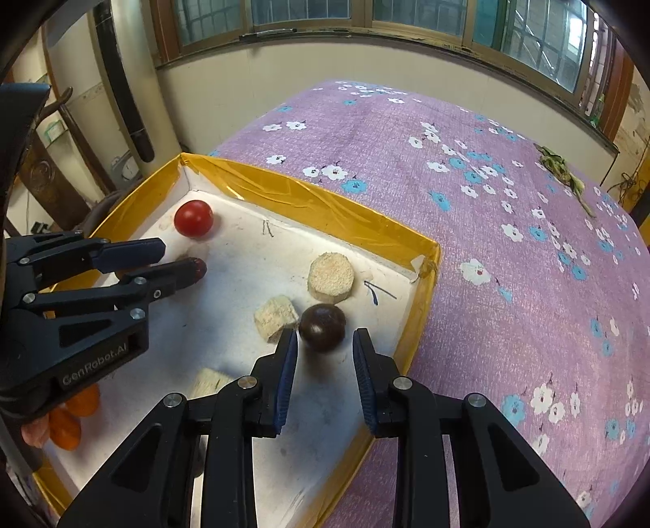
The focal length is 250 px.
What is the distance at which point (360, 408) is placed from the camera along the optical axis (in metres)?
0.121

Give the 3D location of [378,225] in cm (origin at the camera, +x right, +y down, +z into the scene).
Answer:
(3.4, -2.8, 14.7)

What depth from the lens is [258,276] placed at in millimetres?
164

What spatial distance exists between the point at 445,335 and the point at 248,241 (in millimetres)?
152

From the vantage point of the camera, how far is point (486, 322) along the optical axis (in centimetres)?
14.3

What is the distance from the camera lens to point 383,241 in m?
0.154

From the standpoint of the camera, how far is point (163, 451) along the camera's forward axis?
4.0 centimetres

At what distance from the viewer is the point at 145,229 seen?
0.596ft

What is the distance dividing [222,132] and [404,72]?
3.924 ft

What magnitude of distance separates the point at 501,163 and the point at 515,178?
0.035 m

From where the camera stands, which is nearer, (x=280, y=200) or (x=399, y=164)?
(x=280, y=200)

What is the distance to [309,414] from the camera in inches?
4.70

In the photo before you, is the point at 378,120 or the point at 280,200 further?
the point at 378,120

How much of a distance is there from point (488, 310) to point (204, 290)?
198 millimetres

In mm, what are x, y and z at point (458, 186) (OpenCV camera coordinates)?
(143, -89, 225)

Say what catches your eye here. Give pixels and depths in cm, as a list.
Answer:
- purple flowered cloth [508,264]: 17.0 cm
- dark brown round fruit [322,327]: 12.7 cm
- red tomato [193,218]: 16.3 cm

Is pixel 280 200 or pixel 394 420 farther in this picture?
pixel 280 200

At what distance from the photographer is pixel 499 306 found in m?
0.148
